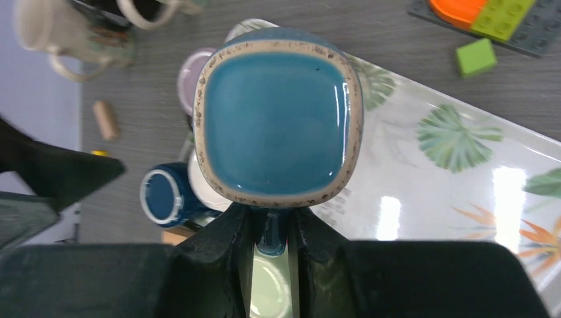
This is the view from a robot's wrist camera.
**How far from the camera would you say pixel (88, 26) is in millimeters?**
Close to 425 mm.

**Depth of pixel (463, 175) from the viewer in millimeters?**
It's 283 mm away.

**How much distance separates the camera from pixel (109, 136) in millimeters?**
The camera is 529 mm from pixel (109, 136).

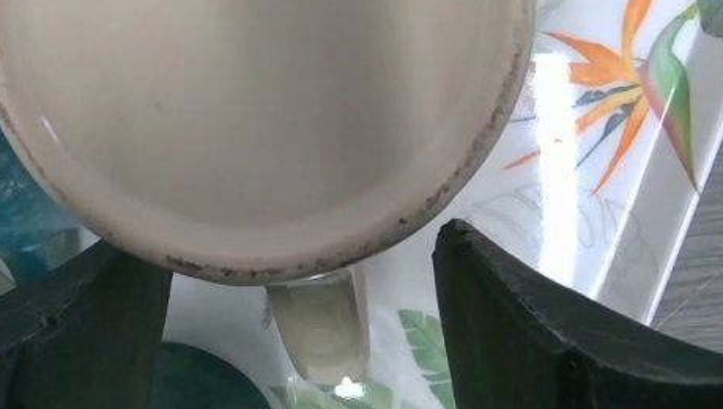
**How far from the camera would you say pixel (484, 68) is in millimeters?**
Close to 89 mm.

**Depth of pixel (48, 54) from the viewer in millimeters?**
It's 87 mm away.

**How much distance separates the camera from pixel (506, 62) in millimeters?**
The camera is 89 mm from pixel (506, 62).

